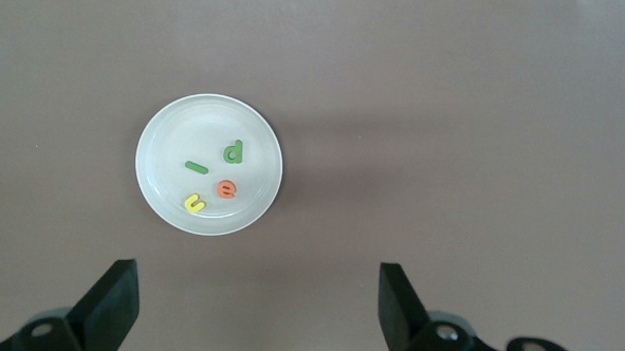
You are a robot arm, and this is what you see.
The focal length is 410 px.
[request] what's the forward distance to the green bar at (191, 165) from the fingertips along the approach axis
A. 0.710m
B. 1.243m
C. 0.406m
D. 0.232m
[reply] C
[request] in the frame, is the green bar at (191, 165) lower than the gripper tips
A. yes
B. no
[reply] B
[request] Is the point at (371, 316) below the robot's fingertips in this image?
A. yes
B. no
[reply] A
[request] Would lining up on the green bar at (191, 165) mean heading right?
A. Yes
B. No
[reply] B
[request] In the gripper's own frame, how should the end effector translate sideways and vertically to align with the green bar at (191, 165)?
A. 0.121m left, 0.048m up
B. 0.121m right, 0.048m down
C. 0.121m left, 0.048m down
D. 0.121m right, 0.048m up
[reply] C
